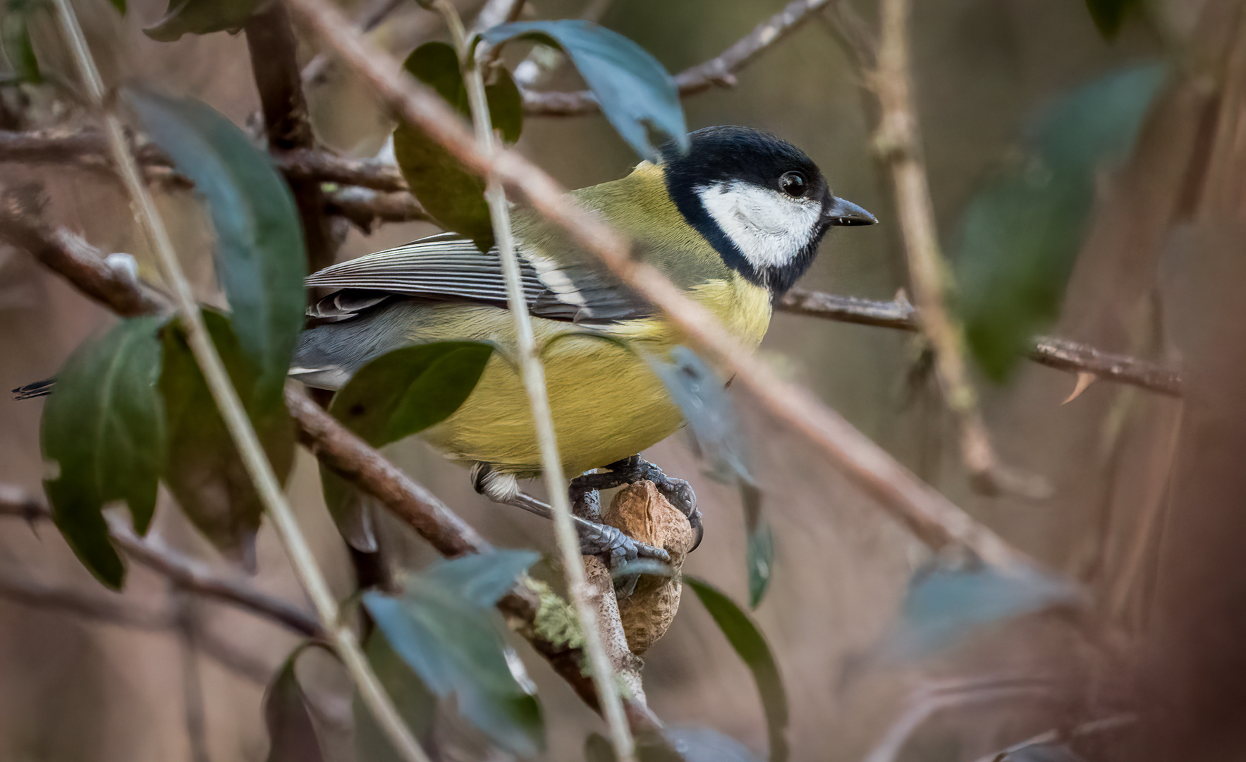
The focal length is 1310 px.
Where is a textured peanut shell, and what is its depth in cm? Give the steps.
Position in the image: (656, 533)
Edges: (649, 482), (651, 645)
Apparent span = sqrt((651 - 649)**2 + (645 - 482)**2) = 163 px
Real span ~ 2.6 cm
Depth = focal length * real span / apparent span = 1310 * 2.6 / 163 = 20.9 cm
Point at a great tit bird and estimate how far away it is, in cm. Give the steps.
Position in the image: (570, 297)
Edges: (305, 382), (849, 202)
Apparent span = sqrt((849 - 305)**2 + (382 - 202)**2) = 573 px
Real span ~ 11.0 cm
Depth = focal length * real span / apparent span = 1310 * 11.0 / 573 = 25.1 cm
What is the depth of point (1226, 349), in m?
0.108
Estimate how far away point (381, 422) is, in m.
0.177
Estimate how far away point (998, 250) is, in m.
0.137
